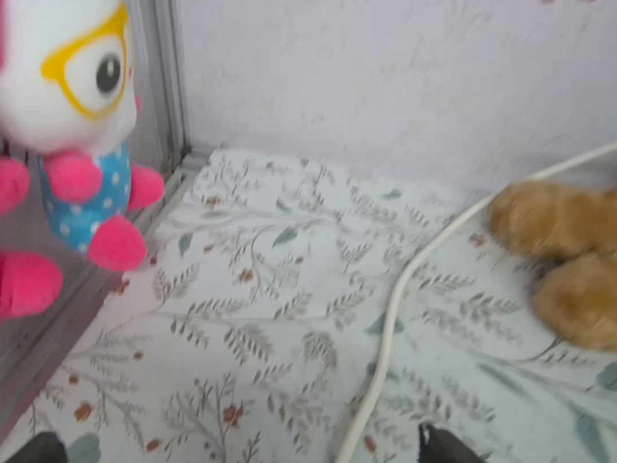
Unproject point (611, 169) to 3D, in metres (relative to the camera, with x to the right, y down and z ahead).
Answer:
(0.300, -0.058, 0.436)

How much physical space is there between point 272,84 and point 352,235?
0.628 ft

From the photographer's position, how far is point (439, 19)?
376 millimetres

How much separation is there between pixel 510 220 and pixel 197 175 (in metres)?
0.310

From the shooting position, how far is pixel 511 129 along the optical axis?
42.7 cm

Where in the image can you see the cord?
[383,335]

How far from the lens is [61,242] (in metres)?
0.273

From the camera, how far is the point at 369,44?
15.56 inches

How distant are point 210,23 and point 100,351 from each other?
0.330 metres

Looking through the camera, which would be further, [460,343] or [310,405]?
[460,343]

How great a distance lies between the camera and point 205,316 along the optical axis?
0.935ft

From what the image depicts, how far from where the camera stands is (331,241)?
1.172 feet

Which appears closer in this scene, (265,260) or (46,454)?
(46,454)

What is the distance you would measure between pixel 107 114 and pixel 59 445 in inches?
7.05

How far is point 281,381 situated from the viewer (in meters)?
0.255

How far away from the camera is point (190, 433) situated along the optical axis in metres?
0.224

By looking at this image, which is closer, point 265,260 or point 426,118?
point 265,260

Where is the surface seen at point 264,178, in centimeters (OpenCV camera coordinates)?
(-5.3, -5.5, 42.1)
